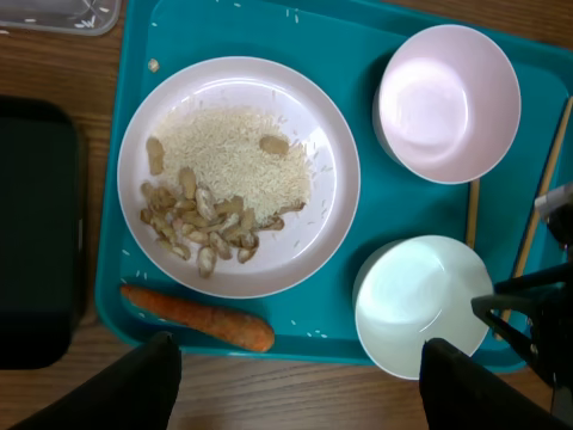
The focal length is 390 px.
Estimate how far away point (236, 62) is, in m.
0.292
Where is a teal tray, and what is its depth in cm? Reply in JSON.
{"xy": [344, 37], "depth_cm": 32.2}
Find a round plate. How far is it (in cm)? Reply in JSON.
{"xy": [230, 81], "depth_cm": 30.1}
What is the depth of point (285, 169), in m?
0.315
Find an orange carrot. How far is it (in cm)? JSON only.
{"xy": [233, 326], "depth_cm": 30.3}
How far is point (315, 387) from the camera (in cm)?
35.3
